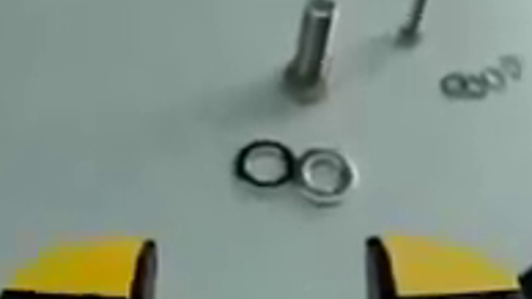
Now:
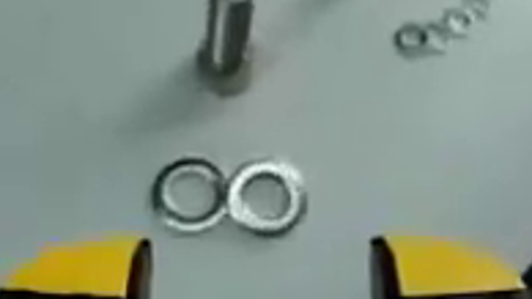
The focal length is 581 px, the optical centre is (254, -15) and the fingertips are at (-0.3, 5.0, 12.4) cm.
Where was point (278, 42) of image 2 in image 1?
[346, 73]
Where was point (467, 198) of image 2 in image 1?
[485, 205]
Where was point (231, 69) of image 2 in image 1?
[311, 80]
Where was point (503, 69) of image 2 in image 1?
[528, 118]
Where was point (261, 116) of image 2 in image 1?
[329, 120]
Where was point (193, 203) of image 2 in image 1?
[267, 174]
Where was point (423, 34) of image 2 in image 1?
[465, 82]
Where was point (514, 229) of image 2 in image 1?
[522, 234]
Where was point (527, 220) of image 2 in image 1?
out of view
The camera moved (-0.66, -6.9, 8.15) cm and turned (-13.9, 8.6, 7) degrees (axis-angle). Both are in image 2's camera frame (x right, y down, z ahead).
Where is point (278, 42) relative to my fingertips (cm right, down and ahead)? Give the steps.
Same point in image 1: (346, 73)
Lens distortion: small
Corrected for the turn = (346, 73) rotated by (13.9, -8.6, -7) degrees = (259, -75)
Parallax in y = -75 - 42 = -117 px
Pixels from centre = -75 - (-15) = -60 px
Depth = (focal length * move down - pixels from centre * move ahead) / parallax = (581 * (-6.9) - (-60) * 8.15) / (-117) = (-4008.9 - (-489)) / (-117) = -3519.9 / (-117) = 30.1 cm
Right of the camera = (x - centre x) * depth / focal length = (278 - 254) * 30.1 / 581 = 1.2 cm
Down from the camera = (y - centre y) * depth / focal length = (42 - (-15)) * 30.1 / 581 = 3.0 cm
From the fingertips = (right, down, depth) - fingertips = (1.2, 3.0, 30.1) - (-0.3, 5.0, 12.4) = (1.5, -2.0, 17.7) cm
If I closed now, would that point be between the fingertips? no
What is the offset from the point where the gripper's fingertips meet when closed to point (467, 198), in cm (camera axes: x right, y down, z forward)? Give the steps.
Same point in image 1: (485, 205)
Lens distortion: noticeable, but triangulation still works here
Corrected for the turn = (485, 205) rotated by (13.9, -8.6, -7) degrees = (394, 27)
Parallax in y = 27 - 198 = -171 px
Pixels from centre = 27 - (-15) = 42 px
Depth = (focal length * move down - pixels from centre * move ahead) / parallax = (581 * (-6.9) - 42 * 8.15) / (-171) = (-4008.9 - 342.3) / (-171) = -4351.2 / (-171) = 25.4 cm
Right of the camera ~ 10.3 cm
Down from the camera ~ 10.3 cm
From the fingertips = (right, down, depth) - fingertips = (10.3, 10.3, 25.4) - (-0.3, 5.0, 12.4) = (10.6, 5.3, 13.0) cm
If I closed now, would that point be between the fingertips? no
